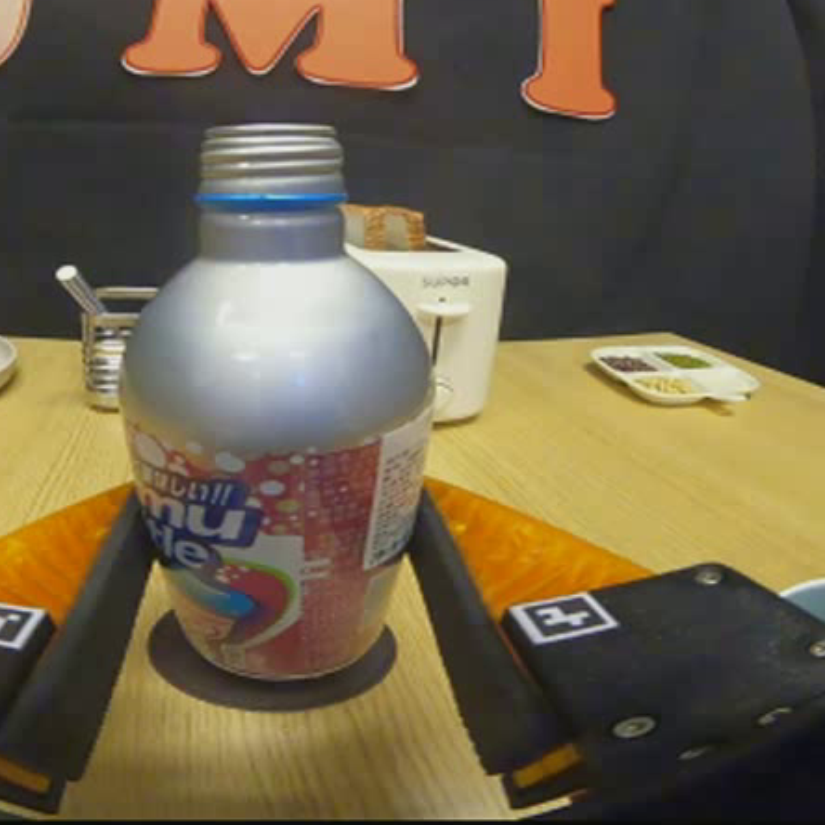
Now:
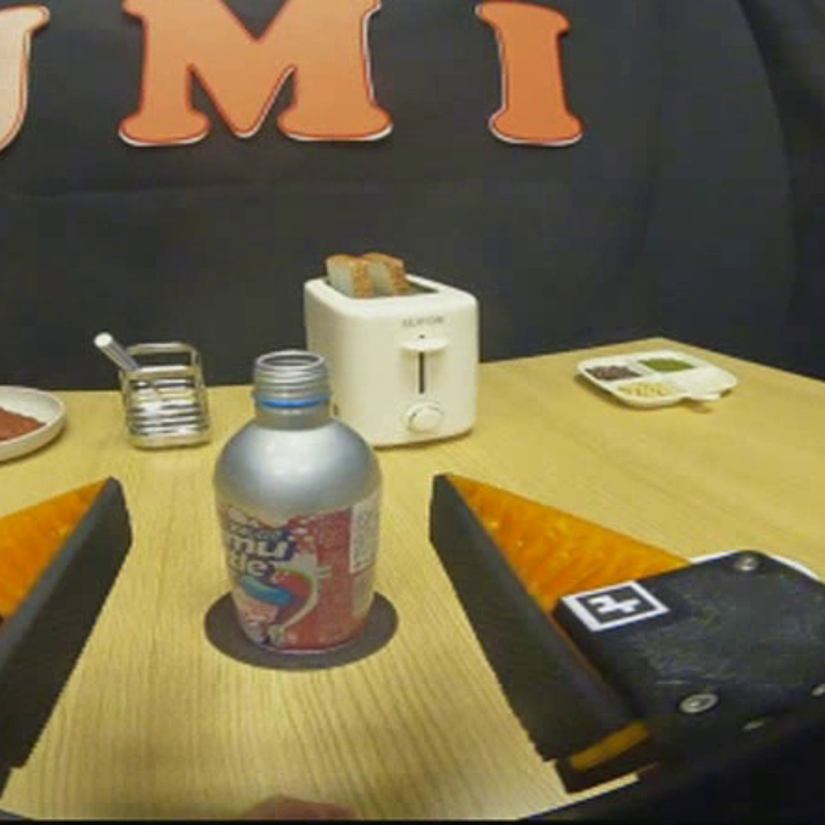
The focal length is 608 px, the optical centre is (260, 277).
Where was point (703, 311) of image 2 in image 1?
[714, 309]
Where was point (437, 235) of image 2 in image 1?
[450, 198]
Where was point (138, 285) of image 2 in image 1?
[118, 223]
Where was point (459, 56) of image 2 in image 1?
[497, 17]
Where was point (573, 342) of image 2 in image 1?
[577, 329]
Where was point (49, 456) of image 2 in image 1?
out of view
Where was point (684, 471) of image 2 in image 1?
[718, 480]
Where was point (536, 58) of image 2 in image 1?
[577, 28]
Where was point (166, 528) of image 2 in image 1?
hidden
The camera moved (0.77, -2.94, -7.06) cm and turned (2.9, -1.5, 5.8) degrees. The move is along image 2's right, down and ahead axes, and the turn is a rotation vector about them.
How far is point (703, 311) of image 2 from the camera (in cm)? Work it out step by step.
In image 1: (714, 309)
Lens distortion: too large to triangulate
Estimated depth ~ 75.9 cm
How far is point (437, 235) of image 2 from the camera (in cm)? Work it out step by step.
In image 1: (450, 198)
Lens distortion: too large to triangulate
Estimated depth ~ 77.3 cm
